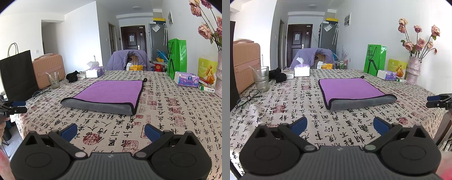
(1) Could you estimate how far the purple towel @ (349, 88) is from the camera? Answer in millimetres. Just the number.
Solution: 504
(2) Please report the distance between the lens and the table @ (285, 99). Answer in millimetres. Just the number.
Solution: 346
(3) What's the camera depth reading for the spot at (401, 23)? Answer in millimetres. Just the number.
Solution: 595
